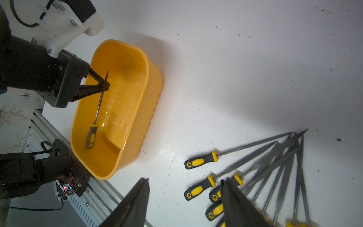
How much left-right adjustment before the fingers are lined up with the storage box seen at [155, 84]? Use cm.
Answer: left: 5.4 centimetres
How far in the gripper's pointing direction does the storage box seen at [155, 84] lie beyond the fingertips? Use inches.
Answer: 7.1 inches
